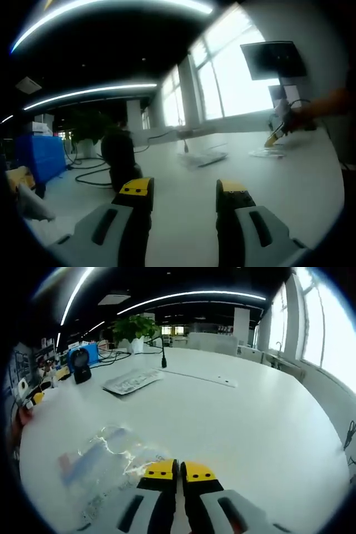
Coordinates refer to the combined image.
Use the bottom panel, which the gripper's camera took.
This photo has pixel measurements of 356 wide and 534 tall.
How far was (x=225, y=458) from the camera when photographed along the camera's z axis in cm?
13.0

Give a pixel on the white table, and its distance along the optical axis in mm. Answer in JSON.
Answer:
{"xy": [250, 417], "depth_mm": 197}

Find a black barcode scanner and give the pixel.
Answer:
(82,370)

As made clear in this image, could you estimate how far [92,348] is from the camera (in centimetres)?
52.5

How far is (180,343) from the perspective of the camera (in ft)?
12.390

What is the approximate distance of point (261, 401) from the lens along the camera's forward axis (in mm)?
247

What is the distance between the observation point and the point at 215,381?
33.0 centimetres

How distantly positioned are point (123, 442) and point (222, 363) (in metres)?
0.537

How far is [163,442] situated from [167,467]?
6.4 cm

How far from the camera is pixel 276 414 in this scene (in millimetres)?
204

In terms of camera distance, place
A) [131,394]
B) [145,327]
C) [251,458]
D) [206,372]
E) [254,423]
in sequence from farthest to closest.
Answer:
[145,327] → [206,372] → [131,394] → [254,423] → [251,458]

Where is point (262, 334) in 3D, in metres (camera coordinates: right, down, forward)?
(3.146, -2.857, 3.413)

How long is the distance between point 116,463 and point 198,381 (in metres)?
0.280

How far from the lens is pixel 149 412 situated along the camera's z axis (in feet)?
0.653

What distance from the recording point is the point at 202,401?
23.6cm

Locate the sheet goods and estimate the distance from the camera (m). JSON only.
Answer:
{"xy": [105, 455], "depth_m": 0.119}

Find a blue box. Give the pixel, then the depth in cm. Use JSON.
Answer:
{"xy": [92, 352], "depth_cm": 54.4}

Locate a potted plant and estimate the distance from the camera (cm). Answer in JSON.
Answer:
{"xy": [133, 325], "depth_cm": 60.9}

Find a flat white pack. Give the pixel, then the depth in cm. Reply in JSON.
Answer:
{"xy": [132, 381], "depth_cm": 28.0}

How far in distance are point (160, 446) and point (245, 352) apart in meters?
2.818

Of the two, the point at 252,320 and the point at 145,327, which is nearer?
the point at 145,327

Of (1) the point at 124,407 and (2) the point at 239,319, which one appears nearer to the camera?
(1) the point at 124,407

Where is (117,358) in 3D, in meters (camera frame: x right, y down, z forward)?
(-0.454, -0.314, 0.657)
